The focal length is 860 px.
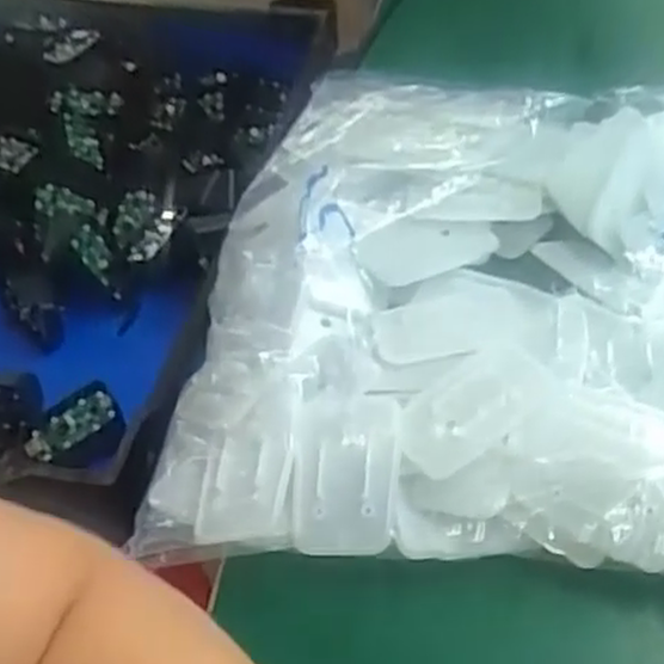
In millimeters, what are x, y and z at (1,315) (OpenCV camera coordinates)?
(-252, -5, 729)

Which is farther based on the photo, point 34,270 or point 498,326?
point 34,270

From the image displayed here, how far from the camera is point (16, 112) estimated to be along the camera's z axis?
0.85m

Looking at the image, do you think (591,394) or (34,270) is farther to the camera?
(34,270)

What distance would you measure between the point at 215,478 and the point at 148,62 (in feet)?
2.06

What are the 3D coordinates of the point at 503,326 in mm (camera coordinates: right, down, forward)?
(79, -1, 396)

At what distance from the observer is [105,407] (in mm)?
608

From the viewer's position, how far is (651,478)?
12.40 inches

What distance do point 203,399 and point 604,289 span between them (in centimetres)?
18.8

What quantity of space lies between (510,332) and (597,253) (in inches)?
3.44

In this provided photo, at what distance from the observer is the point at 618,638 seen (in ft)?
1.01

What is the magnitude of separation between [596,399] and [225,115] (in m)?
0.60

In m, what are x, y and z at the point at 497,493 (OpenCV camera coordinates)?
(0.066, 0.064, 0.333)

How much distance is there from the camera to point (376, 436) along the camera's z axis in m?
0.35

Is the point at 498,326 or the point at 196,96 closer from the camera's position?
the point at 498,326

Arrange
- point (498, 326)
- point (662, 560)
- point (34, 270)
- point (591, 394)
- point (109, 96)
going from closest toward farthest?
point (662, 560), point (591, 394), point (498, 326), point (34, 270), point (109, 96)

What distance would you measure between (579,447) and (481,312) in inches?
3.96

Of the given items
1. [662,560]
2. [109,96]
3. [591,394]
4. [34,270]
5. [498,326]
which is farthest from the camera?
[109,96]

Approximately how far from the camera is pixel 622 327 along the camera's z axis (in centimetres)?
37.9

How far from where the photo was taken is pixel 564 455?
0.33 m

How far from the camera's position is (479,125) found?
1.545 ft

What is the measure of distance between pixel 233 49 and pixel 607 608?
720mm

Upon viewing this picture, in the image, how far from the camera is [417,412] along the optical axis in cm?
36.5
